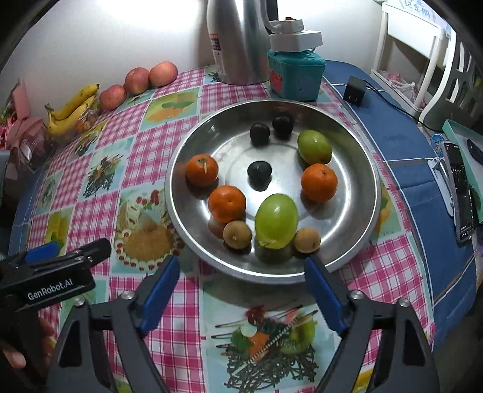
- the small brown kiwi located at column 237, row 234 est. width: 24 mm
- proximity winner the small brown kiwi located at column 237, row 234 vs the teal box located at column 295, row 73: The small brown kiwi
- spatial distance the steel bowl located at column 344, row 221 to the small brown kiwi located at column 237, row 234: 112 mm
